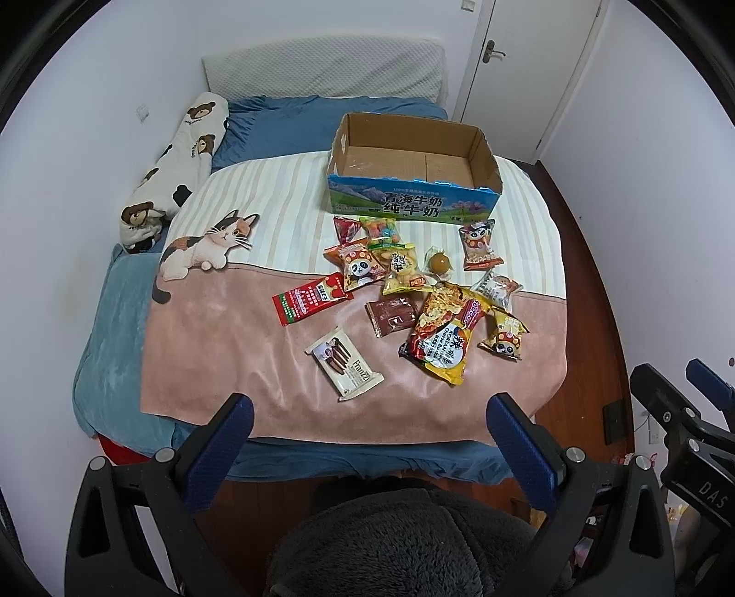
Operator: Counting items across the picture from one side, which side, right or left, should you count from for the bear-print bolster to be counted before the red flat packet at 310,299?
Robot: left
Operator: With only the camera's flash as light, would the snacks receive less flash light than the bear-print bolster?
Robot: no
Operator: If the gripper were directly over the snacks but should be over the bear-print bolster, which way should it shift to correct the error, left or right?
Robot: left
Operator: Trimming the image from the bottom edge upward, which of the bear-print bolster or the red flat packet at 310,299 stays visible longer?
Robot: the bear-print bolster
